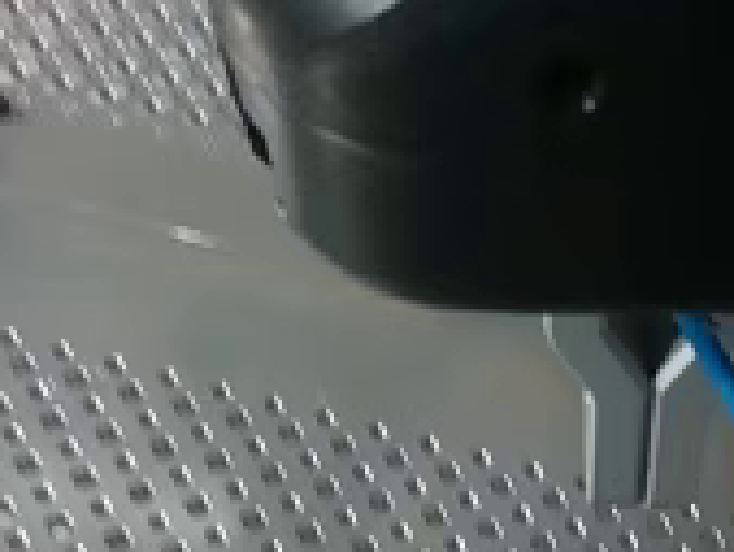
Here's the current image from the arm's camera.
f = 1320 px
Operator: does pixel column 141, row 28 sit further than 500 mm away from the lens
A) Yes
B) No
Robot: A
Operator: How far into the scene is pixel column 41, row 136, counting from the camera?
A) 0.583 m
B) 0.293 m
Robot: A
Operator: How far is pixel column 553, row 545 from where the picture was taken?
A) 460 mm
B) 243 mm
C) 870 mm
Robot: A
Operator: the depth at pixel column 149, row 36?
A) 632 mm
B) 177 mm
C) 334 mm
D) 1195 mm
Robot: A
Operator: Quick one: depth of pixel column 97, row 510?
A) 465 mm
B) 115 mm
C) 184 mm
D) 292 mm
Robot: A
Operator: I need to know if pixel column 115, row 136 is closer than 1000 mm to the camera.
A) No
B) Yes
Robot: B
